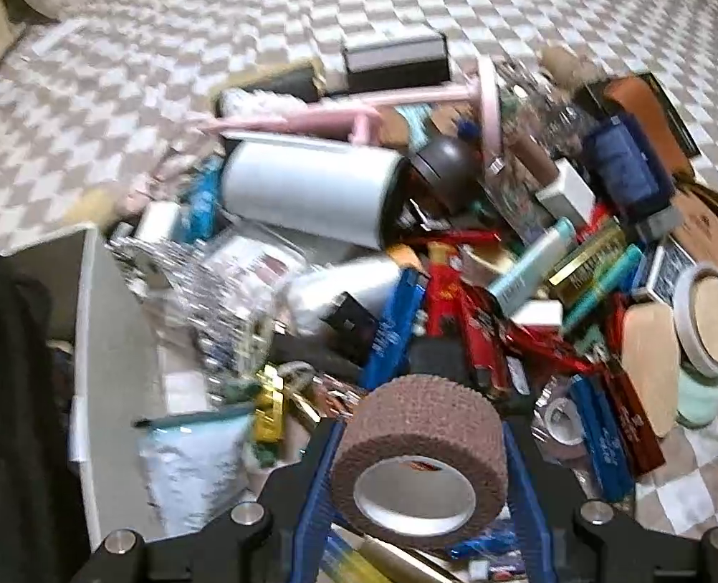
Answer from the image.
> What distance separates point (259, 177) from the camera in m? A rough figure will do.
0.28 meters
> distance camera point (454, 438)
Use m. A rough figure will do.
0.09 meters
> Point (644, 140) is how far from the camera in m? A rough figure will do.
0.25 meters
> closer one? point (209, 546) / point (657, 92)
Point (209, 546)
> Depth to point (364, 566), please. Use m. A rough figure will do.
0.20 meters
